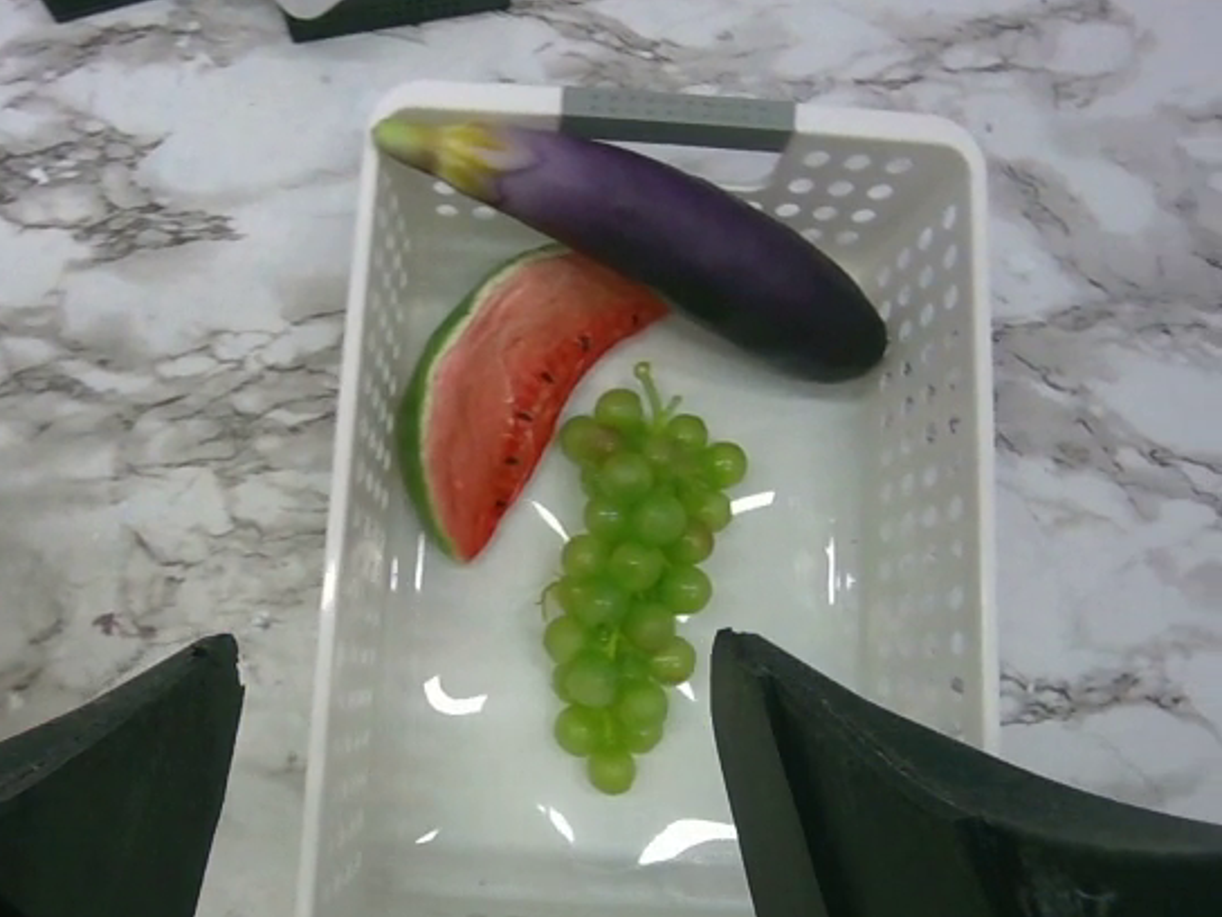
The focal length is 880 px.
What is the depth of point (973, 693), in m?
0.276
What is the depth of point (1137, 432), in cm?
36.9
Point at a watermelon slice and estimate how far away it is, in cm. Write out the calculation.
Location: (502, 367)
Opposite edges: (433, 332), (554, 425)
Size in pixels = sqrt((554 - 433)^2 + (425 - 332)^2) = 153 px
Actual size ≈ 5.9 cm
Distance from the camera = focal length * actual size / size in pixels = 880 * 5.9 / 153 = 33.9 cm
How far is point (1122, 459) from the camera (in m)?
0.367
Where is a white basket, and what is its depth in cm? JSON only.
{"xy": [484, 891], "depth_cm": 33.5}
